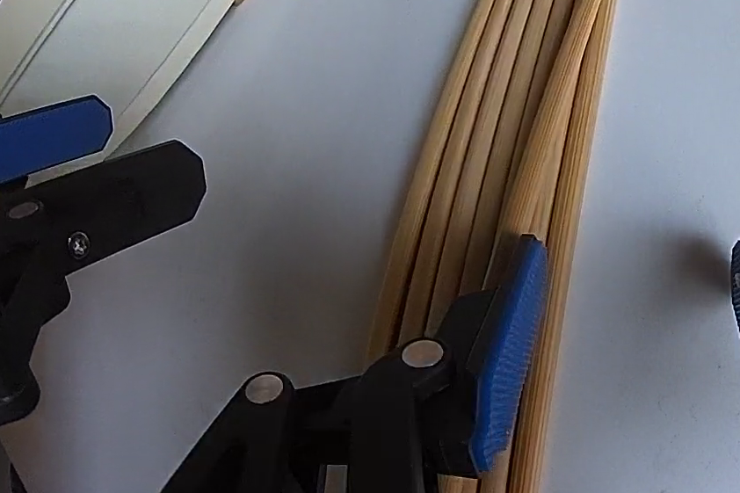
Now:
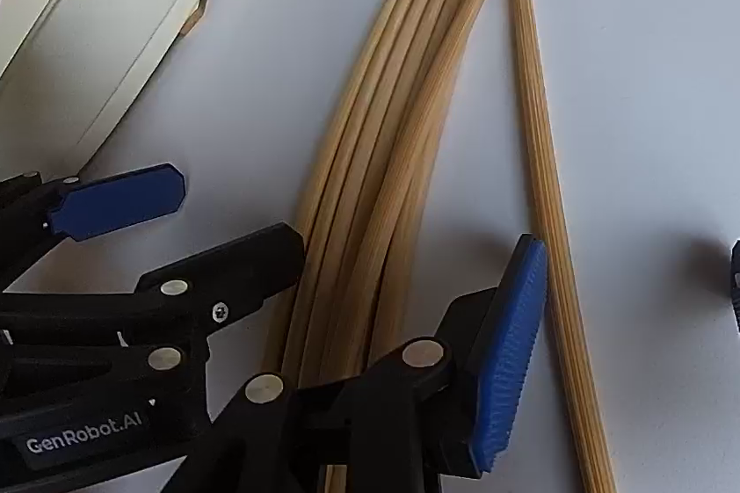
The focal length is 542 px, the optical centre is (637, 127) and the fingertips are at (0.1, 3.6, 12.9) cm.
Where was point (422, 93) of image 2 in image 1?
[551, 76]
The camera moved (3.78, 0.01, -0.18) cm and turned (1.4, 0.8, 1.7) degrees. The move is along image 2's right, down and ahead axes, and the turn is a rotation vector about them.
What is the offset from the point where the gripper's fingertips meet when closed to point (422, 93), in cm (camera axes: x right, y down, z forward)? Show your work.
In image 1: (551, 76)
Lens distortion: too large to triangulate
Depth by eye ≈ 15.5 cm
Right of the camera ≈ -6.5 cm
Down from the camera ≈ -1.0 cm
Offset = (right, down, depth) − fingertips = (-6.5, -1.0, 15.5) − (0.1, 3.6, 12.9) = (-6.6, -4.6, 2.6) cm
Between the fingers? no
